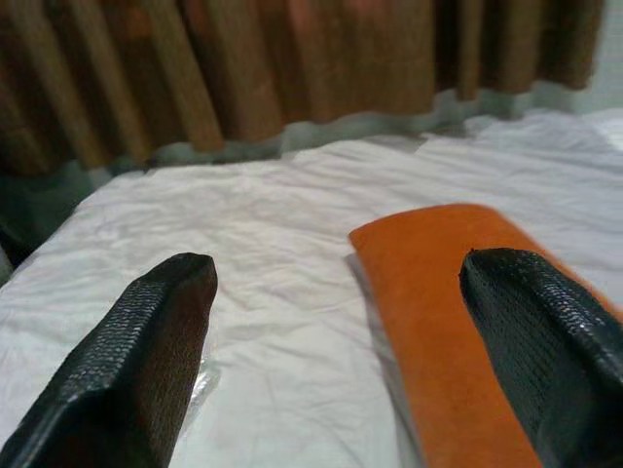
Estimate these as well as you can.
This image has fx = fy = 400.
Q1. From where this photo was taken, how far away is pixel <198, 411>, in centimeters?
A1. Approximately 43.6 cm.

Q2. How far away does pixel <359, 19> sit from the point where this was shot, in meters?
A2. I'd estimate 0.883 m.

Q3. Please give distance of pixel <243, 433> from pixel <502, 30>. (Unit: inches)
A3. 38.1 in

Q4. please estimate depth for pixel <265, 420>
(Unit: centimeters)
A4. It's 41.4 cm away.

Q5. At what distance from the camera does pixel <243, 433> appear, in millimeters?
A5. Close to 405 mm.

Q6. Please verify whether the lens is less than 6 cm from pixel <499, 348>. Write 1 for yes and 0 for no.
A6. 0

